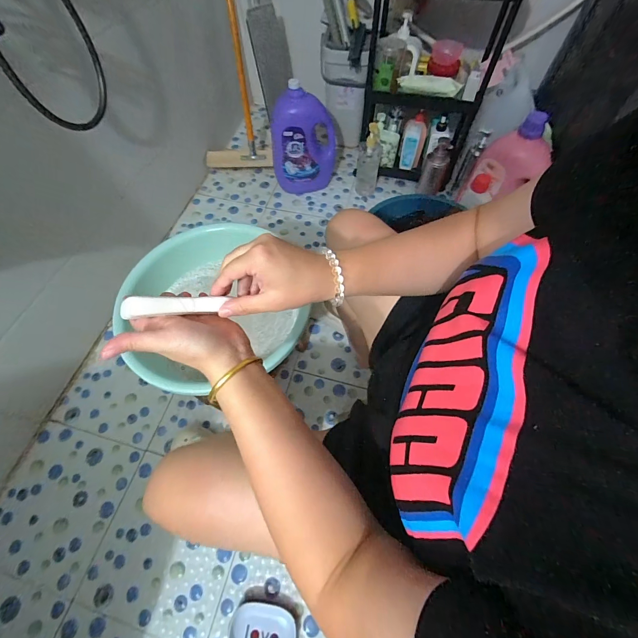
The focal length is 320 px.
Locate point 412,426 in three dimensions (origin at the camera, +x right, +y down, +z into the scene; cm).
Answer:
(6.4, 7.3, 22.1)

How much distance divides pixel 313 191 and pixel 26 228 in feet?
2.843

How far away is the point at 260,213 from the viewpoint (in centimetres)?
118.0

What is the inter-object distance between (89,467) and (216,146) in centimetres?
121.6

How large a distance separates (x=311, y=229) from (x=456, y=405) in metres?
1.018

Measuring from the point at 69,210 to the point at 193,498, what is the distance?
0.801m

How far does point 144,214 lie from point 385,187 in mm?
874

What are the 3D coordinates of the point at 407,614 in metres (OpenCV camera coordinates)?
(0.047, 0.156, 0.173)

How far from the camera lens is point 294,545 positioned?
244 mm

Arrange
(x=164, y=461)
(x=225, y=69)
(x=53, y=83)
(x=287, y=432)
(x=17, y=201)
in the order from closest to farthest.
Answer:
(x=287, y=432) < (x=164, y=461) < (x=53, y=83) < (x=17, y=201) < (x=225, y=69)

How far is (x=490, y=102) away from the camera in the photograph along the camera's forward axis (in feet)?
3.384

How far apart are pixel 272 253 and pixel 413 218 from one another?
760mm

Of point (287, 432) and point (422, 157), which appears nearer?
point (287, 432)

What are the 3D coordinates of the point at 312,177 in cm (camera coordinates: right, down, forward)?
(-2.4, -52.2, 114.2)

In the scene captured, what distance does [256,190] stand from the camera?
123.4cm

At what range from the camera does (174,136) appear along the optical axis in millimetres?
1130

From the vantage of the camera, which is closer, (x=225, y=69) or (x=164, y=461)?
(x=164, y=461)

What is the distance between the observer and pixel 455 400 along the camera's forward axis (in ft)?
0.674

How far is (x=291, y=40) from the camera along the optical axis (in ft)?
3.816

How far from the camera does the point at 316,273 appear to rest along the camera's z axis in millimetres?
295

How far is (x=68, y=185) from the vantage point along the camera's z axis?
75.9cm

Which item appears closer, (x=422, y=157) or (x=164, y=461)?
(x=164, y=461)

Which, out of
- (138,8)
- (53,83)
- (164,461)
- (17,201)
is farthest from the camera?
(138,8)
